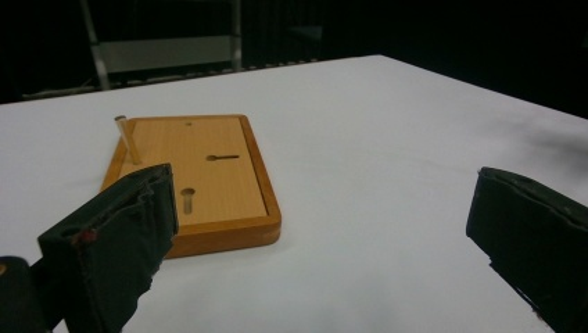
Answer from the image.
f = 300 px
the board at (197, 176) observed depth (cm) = 24
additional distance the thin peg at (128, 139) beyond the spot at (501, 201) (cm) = 16
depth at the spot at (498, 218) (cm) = 8
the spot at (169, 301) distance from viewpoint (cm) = 17
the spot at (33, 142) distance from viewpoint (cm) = 29
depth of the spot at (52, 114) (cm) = 34
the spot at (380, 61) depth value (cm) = 68
